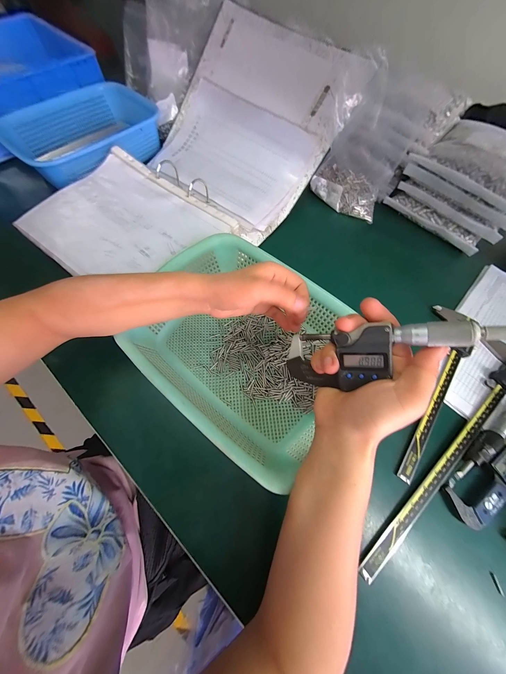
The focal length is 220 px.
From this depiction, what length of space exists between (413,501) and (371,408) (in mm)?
202

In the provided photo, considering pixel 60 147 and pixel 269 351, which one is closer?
pixel 269 351

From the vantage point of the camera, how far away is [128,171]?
404 mm

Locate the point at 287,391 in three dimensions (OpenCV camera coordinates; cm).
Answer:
(4.9, 7.7, 30.6)

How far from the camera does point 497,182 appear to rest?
33.4 cm

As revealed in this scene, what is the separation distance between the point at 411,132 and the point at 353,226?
0.15 meters

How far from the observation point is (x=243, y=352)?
1.080 ft

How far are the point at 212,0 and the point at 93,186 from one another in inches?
17.63

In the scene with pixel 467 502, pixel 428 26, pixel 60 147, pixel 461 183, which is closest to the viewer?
pixel 467 502

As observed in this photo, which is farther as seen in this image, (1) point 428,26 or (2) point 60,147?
(1) point 428,26

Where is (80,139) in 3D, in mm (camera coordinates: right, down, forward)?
(-386, -442, 485)

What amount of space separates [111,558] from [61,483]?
0.08 metres

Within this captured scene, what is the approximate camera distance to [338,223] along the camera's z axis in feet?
1.53

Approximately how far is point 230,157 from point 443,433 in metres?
0.61

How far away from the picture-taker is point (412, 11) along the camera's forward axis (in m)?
1.04

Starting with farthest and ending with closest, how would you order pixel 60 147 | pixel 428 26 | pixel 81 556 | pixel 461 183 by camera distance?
pixel 428 26 → pixel 60 147 → pixel 461 183 → pixel 81 556

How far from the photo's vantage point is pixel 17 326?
213 millimetres

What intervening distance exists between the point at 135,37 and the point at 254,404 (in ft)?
2.83

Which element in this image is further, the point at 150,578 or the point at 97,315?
the point at 150,578

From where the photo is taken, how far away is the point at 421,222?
0.43 m

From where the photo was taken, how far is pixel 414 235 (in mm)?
443

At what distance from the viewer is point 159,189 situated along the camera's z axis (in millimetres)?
391

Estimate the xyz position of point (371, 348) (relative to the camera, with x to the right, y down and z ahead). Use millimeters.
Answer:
(95, 9, 173)
